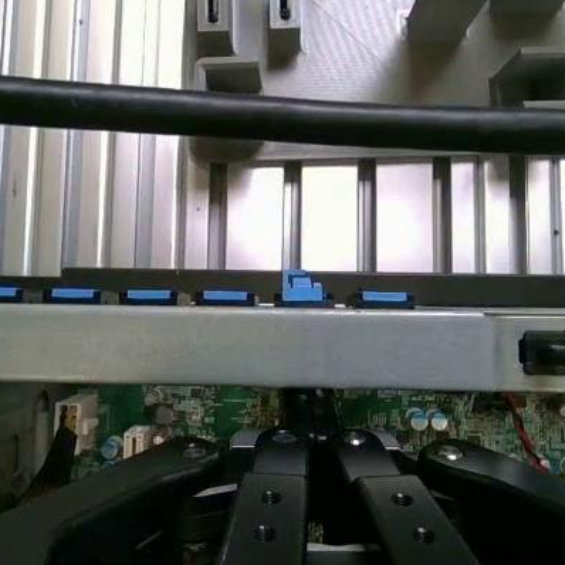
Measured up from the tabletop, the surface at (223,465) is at 179 millimeters.
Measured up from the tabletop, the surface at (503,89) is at 16 millimeters.
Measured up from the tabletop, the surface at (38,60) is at 0 millimeters.
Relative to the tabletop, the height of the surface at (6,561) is 216 millimeters.
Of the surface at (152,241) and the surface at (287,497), the surface at (152,241) is lower.
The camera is 292 millimeters above the tabletop.
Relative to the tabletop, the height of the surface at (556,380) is 169 millimeters.
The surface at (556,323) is 170 millimeters above the tabletop.
